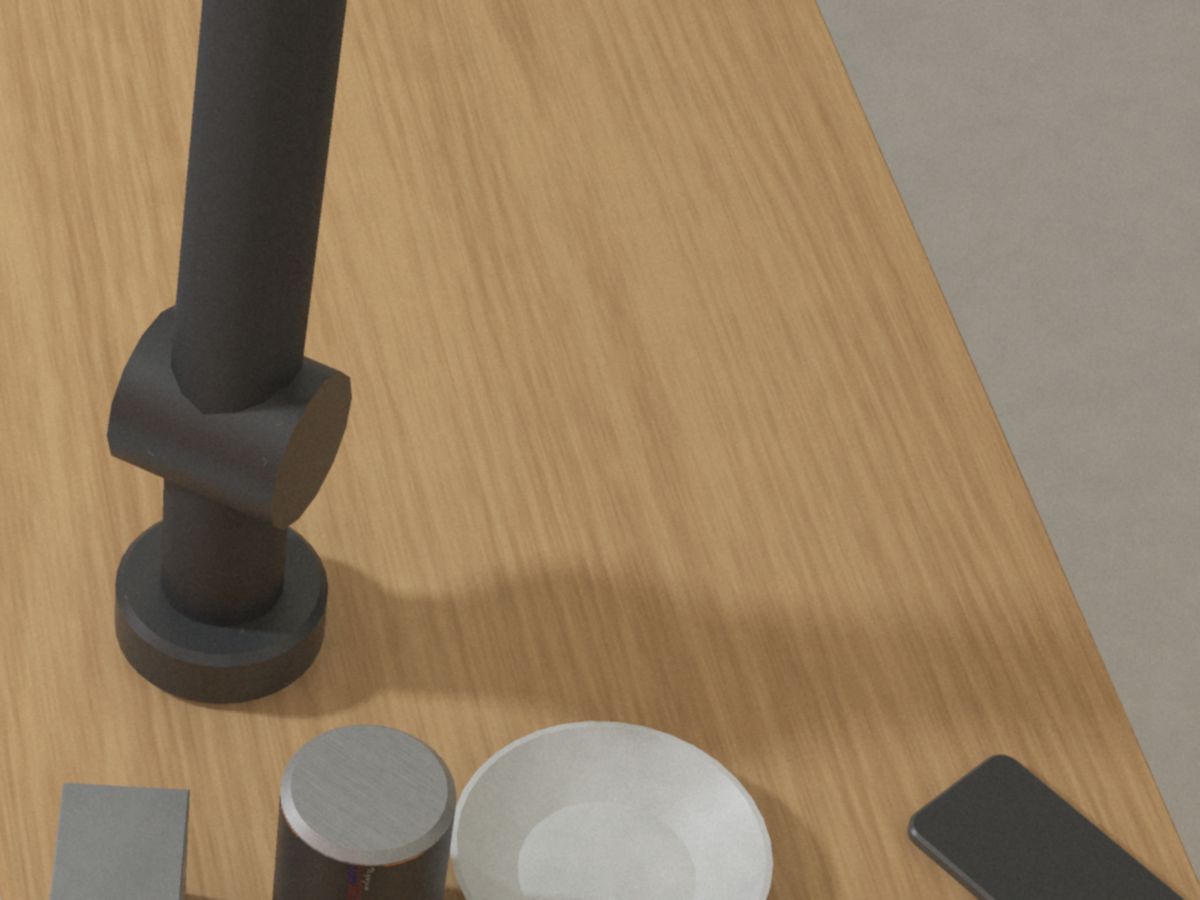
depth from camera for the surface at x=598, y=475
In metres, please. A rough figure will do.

1.7m

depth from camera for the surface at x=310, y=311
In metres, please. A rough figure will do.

1.8m

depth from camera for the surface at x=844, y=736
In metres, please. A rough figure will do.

1.6m

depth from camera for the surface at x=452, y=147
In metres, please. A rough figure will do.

1.9m

